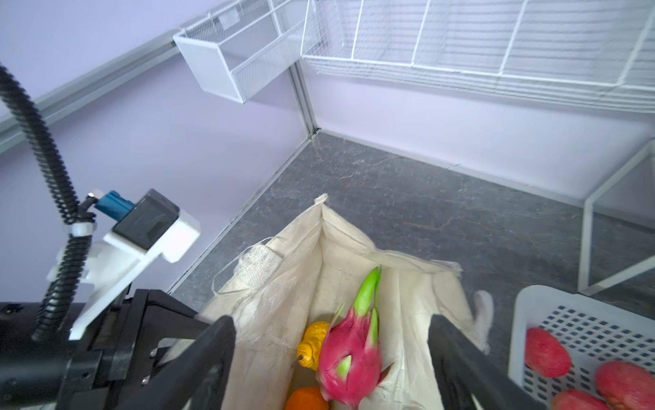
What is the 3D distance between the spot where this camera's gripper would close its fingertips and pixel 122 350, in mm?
152

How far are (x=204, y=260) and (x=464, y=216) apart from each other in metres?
0.647

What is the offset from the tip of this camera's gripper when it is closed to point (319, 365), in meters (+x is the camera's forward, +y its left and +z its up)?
(0.235, 0.014, -0.175)

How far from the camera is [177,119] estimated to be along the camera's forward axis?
0.509 metres

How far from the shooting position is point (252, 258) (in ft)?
0.748

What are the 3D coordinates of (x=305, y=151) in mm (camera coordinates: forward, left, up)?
(775, 84, 145)

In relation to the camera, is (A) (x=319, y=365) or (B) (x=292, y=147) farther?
(B) (x=292, y=147)

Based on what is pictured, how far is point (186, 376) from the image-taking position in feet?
0.214

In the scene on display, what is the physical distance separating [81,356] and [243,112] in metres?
0.592

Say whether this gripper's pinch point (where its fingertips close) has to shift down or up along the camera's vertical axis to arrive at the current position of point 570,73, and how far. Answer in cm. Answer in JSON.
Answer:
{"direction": "up", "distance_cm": 23.6}

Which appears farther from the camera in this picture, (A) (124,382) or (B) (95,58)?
(B) (95,58)

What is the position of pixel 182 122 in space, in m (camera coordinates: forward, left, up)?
(0.517, 0.335, 0.159)

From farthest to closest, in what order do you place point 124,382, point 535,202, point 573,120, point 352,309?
1. point 535,202
2. point 573,120
3. point 352,309
4. point 124,382

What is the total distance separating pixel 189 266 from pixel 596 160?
3.057ft

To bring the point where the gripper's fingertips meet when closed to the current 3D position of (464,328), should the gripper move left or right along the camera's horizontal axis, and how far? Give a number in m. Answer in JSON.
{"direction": "right", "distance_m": 0.130}

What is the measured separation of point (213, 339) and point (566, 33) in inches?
21.68

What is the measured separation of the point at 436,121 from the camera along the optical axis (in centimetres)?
57.4

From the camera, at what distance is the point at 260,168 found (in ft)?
2.422

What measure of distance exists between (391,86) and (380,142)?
0.548ft

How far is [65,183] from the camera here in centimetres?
14.3

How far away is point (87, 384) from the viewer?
5.40 inches

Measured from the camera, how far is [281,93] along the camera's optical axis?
0.715m

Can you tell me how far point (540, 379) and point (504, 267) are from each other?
163 millimetres

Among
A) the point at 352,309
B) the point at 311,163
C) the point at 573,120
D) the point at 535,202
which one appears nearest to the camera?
the point at 352,309

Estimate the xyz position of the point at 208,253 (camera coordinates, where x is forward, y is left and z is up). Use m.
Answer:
(0.613, 0.324, -0.139)

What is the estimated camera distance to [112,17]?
0.378 metres
